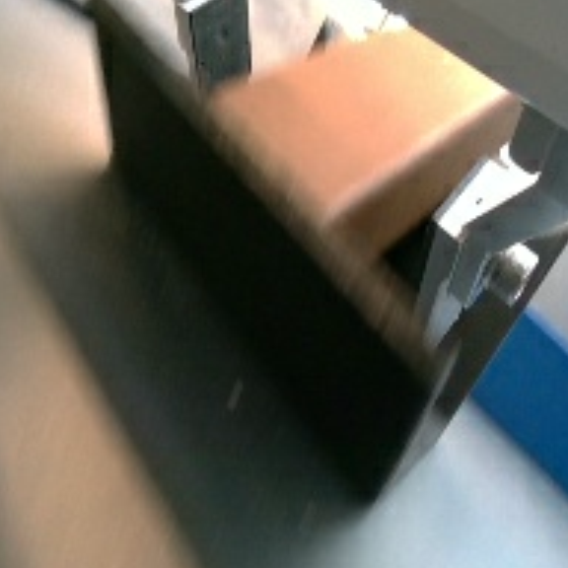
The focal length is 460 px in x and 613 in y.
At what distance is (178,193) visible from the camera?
0.126m

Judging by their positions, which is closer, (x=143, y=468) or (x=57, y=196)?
(x=143, y=468)

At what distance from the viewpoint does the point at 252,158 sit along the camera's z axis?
0.329 feet

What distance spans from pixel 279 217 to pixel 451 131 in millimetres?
76

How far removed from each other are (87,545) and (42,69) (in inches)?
6.62

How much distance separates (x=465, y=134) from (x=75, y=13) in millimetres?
263

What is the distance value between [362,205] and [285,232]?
3.2 cm

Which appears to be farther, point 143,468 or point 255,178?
point 255,178

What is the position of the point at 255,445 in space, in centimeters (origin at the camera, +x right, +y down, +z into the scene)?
(-0.6, 2.6, 10.0)

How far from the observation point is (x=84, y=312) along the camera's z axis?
3.73 inches

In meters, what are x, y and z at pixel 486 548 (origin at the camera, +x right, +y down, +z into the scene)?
(0.062, 0.061, 0.138)

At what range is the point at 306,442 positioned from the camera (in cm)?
11.4

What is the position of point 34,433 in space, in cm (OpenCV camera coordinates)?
(-3.7, 1.6, 6.7)

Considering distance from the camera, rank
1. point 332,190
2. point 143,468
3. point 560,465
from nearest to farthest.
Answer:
point 143,468 → point 332,190 → point 560,465

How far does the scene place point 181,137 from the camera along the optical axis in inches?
4.53

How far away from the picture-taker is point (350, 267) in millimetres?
88

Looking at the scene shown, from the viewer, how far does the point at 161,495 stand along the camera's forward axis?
0.243ft

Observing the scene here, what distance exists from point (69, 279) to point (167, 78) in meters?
0.043

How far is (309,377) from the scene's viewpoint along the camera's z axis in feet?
0.351

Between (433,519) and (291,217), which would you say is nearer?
(291,217)

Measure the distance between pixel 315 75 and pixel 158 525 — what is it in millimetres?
111

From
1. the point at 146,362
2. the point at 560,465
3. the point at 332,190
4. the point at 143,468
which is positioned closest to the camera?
the point at 143,468

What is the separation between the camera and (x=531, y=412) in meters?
0.252
